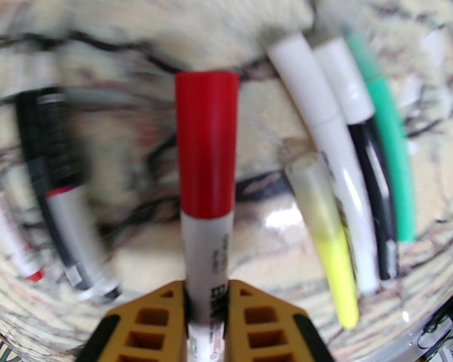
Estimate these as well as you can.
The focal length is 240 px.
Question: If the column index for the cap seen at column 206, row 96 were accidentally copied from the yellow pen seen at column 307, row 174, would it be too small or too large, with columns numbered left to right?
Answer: Too large.

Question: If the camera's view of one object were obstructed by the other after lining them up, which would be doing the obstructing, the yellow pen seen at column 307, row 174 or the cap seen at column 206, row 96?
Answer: The cap.

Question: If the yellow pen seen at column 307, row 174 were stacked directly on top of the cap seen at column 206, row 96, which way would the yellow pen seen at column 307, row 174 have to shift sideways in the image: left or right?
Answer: Left.

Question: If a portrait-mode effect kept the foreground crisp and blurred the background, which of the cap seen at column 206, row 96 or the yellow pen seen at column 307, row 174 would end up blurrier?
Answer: The yellow pen.

